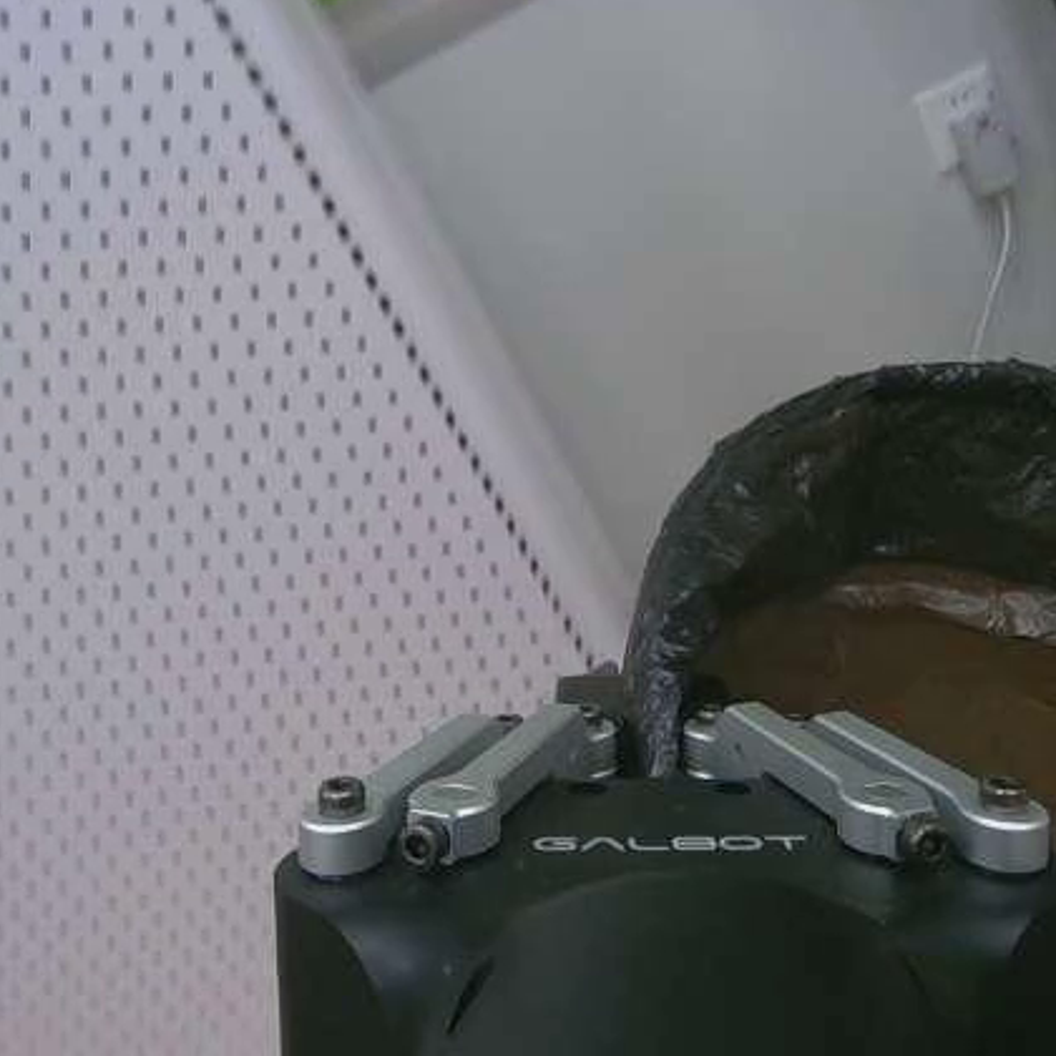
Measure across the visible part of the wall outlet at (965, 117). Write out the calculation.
Actual size: about 7.6 cm
Edges: (924, 132), (999, 105)
Size in the image = sqrt((999 - 924)^2 + (132 - 105)^2) = 80 px
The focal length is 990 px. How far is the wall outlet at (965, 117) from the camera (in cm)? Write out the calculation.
Depth = focal length * actual size / size in the image = 990 * 7.6 / 80 = 94.0 cm
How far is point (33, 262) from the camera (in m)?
0.486
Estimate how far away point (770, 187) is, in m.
1.014
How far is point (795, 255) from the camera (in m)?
1.036
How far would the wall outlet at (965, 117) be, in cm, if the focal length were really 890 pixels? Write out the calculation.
Depth = focal length * actual size / size in the image = 890 * 7.6 / 80 = 84.5 cm
